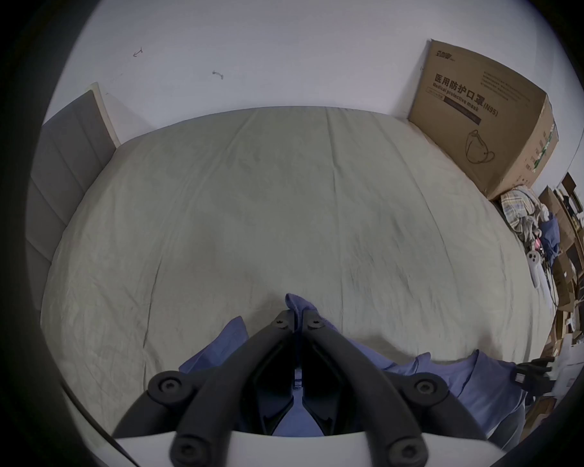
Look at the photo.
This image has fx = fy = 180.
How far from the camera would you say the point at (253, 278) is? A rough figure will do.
0.24 metres.

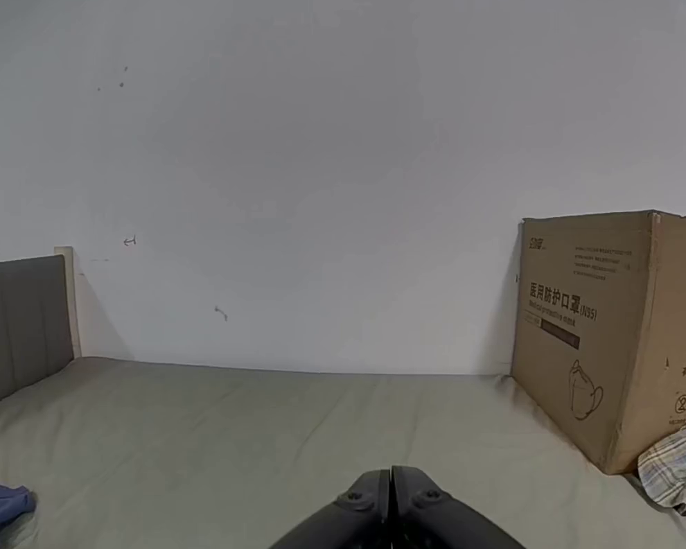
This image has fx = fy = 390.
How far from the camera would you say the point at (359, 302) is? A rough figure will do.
1.17 metres.

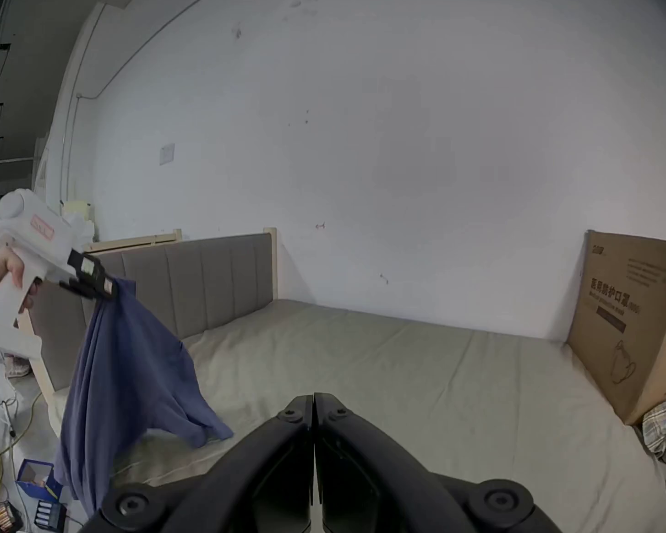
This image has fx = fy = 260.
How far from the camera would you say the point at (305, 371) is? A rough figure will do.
0.69 metres.

